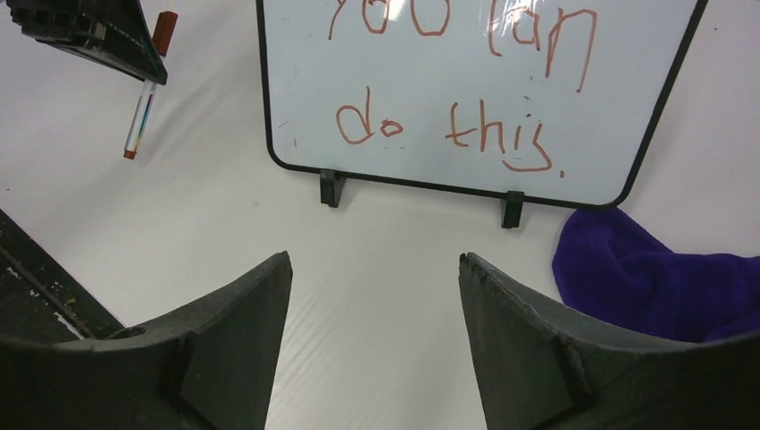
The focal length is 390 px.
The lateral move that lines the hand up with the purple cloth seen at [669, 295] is 0.211 m right.
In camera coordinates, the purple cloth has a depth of 0.277 m.
